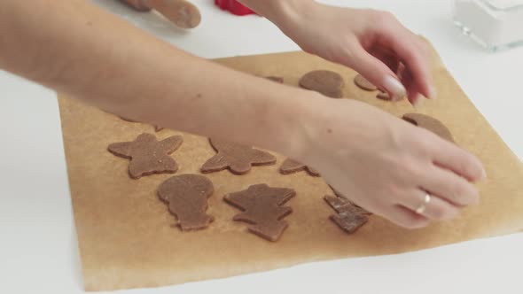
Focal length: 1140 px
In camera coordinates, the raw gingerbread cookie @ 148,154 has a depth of one hundred six centimetres.
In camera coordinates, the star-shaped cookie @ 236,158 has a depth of one hundred six centimetres.
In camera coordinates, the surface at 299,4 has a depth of one hundred twelve centimetres.
